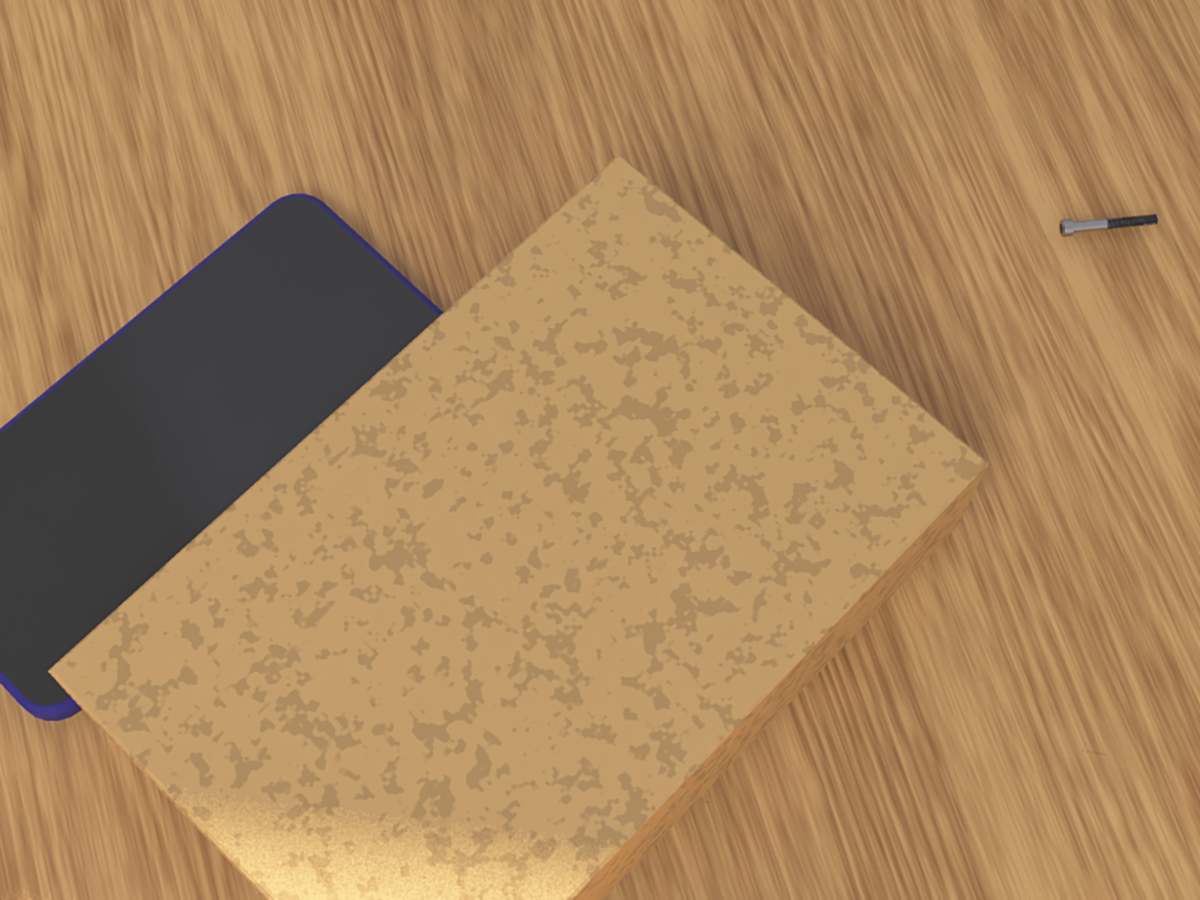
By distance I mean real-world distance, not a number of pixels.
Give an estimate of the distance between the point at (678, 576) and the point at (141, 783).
around 0.138 m
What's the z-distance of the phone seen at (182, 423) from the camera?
around 0.495 m
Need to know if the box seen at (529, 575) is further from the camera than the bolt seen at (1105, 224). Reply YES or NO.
NO
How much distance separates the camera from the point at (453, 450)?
around 0.454 m
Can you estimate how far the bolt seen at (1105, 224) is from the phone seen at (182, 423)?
around 0.245 m
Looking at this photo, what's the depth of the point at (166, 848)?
around 0.463 m
